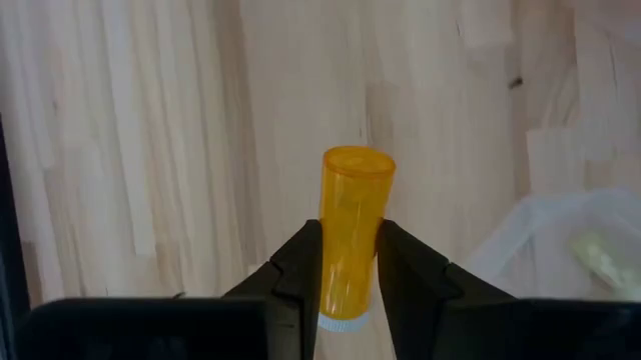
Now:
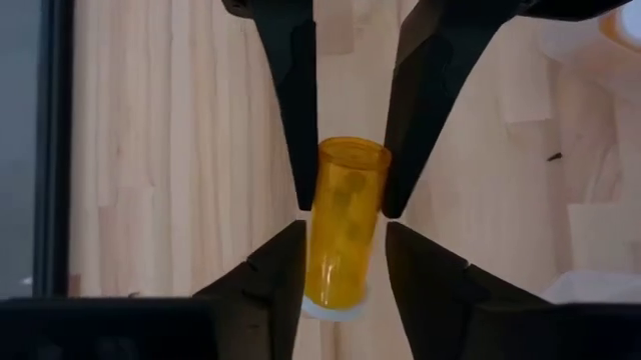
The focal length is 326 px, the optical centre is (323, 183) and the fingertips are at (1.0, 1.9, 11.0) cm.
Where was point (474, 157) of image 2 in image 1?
[436, 88]
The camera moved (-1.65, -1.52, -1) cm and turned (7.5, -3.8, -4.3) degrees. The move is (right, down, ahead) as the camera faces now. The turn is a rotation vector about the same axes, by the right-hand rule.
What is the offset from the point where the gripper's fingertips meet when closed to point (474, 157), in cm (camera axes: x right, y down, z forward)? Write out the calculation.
Same point in image 1: (436, 88)
Lens distortion: small
Without the rotation = (436, 88) rotated by (-7.5, 3.8, 4.3) degrees = (463, 140)
Parallax in y = 140 − 157 = -17 px
Pixels from centre = 140 − 183 = -43 px
Depth = (focal length × move down − pixels from centre × move ahead) / parallax = (326 × (-1.52) − (-43) × (-1)) / (-17) = (-495.52 − 43) / (-17) = -538.52 / (-17) = 31.7 cm
Right of the camera = (x − centre x) × depth / focal length = (474 − 323) × 31.7 / 326 = 14.7 cm
Down from the camera = (y − centre y) × depth / focal length = (157 − 183) × 31.7 / 326 = -2.5 cm
From the fingertips = (right, down, depth) − fingertips = (14.7, -2.5, 31.7) − (1.0, 1.9, 11.0) = (13.7, -4.4, 20.7) cm
Would closing now pinch that exact spot? no
